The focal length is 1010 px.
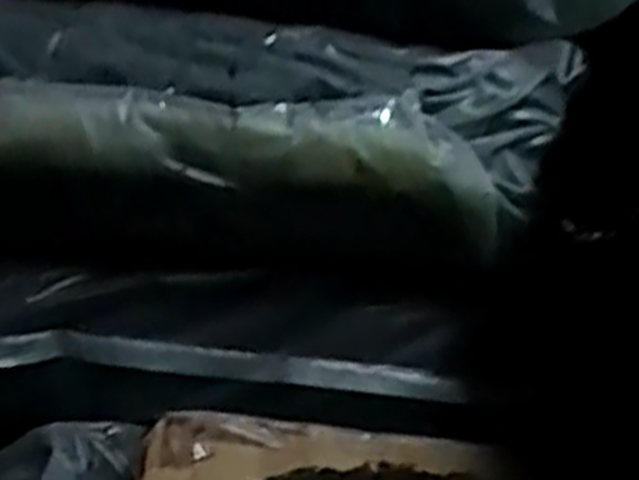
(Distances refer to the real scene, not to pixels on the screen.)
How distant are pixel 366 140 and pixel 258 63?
0.357ft

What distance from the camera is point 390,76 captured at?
82.2 cm

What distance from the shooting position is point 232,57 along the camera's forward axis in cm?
80.0

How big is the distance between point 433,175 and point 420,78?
8.4 centimetres

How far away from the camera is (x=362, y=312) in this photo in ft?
2.956

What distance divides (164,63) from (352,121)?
0.510 ft

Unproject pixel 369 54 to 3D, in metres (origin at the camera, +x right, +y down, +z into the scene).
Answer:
(0.039, -0.145, 0.809)

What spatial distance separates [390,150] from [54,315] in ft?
1.036

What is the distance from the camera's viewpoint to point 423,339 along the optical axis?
2.985 ft

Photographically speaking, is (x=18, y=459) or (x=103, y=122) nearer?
(x=103, y=122)

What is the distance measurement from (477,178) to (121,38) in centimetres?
32.1

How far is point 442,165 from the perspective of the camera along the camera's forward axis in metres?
0.802

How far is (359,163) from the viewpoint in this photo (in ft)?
2.601

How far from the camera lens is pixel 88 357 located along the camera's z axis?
0.868 meters

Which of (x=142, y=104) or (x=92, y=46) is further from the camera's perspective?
(x=92, y=46)

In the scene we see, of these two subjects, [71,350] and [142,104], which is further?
[71,350]

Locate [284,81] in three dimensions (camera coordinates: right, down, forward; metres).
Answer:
(-0.028, -0.128, 0.830)

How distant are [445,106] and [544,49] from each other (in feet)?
0.341

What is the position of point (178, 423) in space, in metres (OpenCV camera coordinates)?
(-0.120, 0.156, 0.851)

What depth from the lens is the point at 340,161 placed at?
793 millimetres

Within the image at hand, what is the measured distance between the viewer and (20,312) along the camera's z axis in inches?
33.37
